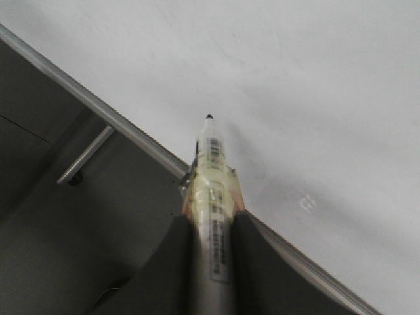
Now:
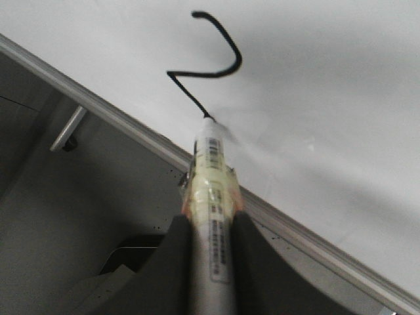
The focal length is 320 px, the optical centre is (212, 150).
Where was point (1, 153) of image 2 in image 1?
[8, 179]
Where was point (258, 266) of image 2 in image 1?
on the gripper
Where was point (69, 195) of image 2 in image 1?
[66, 228]
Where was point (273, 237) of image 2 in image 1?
hidden
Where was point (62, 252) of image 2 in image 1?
[48, 287]
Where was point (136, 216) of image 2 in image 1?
[130, 257]
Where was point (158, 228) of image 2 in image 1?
hidden
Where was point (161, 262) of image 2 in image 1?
on the gripper
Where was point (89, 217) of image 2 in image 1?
[82, 253]
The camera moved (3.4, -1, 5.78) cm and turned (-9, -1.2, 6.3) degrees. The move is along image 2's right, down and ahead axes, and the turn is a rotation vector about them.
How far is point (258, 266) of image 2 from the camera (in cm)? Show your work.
Same point in image 1: it moves with the camera, so can't triangulate
Depth by eye ≈ 7.9 cm
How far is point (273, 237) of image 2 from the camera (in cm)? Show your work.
Same point in image 1: hidden, so can't triangulate
Depth by eye ≈ 21.2 cm
